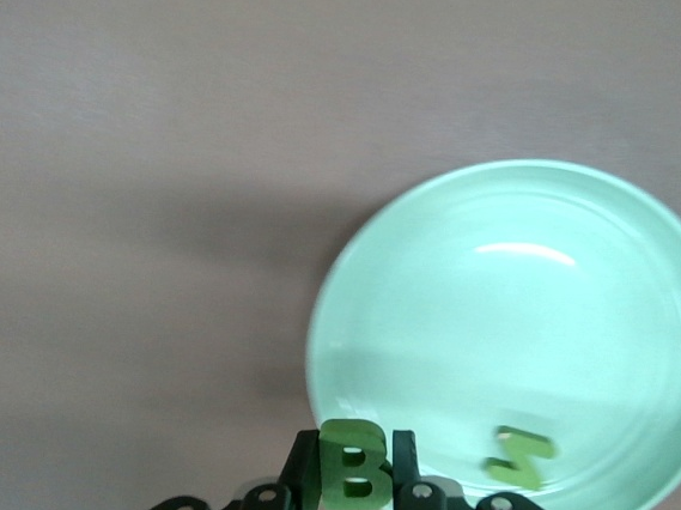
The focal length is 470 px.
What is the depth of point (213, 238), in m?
0.242
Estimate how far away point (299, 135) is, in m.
0.229
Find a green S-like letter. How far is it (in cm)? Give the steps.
Pixel: (520, 456)
Edges: (511, 483), (528, 432)
Span in the image = √((528 - 511)² + (483 - 432)²) = 54 px
Physical span ≈ 3.0 cm
Distance = focal length × physical span / span in the image = 470 × 3.0 / 54 = 26.1 cm
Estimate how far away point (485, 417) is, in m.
0.248
